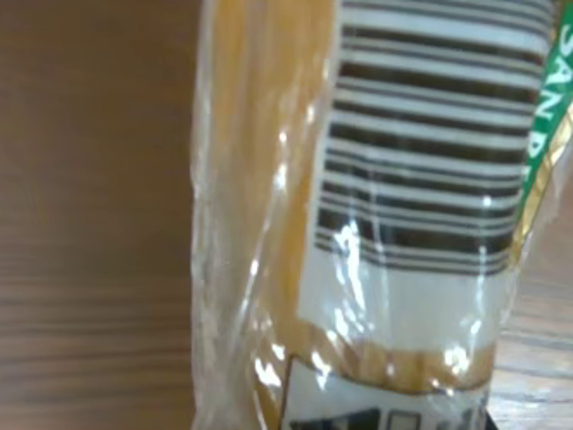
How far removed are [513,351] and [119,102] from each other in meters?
0.15

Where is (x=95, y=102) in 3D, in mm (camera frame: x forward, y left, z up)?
(166, 53, 32)

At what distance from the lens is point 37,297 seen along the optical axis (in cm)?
17.3

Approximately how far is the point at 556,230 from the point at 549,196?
0.042 ft

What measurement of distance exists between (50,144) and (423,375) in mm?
140

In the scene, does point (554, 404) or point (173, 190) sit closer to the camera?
point (173, 190)

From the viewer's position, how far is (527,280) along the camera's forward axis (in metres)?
0.19

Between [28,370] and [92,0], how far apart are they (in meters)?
0.11

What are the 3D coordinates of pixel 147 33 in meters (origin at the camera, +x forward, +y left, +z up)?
(0.164, 0.039, 0.052)

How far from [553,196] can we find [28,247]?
0.17m

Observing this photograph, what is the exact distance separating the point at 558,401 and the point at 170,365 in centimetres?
14.1

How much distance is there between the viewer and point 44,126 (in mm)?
165

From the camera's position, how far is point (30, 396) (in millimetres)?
177

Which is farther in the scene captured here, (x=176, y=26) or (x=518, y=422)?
(x=518, y=422)

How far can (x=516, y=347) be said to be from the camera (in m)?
0.19

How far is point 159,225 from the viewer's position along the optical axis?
17.3cm

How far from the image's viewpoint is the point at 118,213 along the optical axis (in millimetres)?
172

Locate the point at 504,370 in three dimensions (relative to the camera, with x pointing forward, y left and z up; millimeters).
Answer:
(195, -79, -56)

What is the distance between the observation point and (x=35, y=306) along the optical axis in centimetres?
17.3

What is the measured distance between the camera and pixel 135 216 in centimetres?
17.2

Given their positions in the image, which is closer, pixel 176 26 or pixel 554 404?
pixel 176 26
